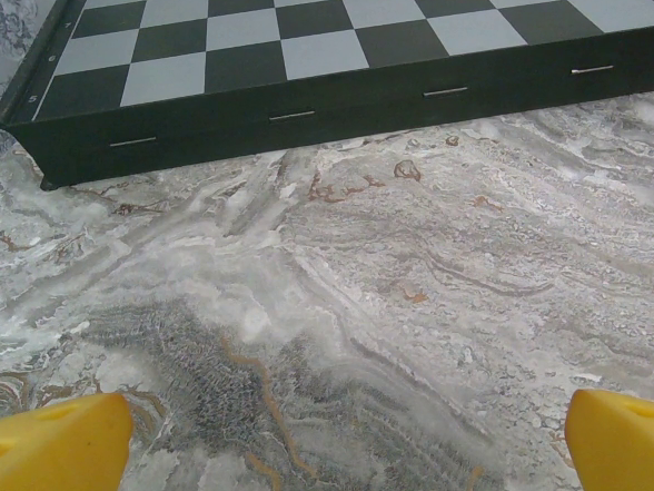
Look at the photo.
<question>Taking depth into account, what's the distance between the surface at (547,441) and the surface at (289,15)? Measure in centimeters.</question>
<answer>24.5</answer>
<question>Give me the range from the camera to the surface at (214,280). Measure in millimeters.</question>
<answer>190</answer>
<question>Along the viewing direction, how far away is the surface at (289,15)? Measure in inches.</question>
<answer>9.9</answer>
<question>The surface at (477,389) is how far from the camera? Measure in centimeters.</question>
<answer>15.0</answer>
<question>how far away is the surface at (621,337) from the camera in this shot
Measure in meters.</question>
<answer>0.156</answer>
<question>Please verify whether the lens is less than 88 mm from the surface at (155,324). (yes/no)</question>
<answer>no</answer>
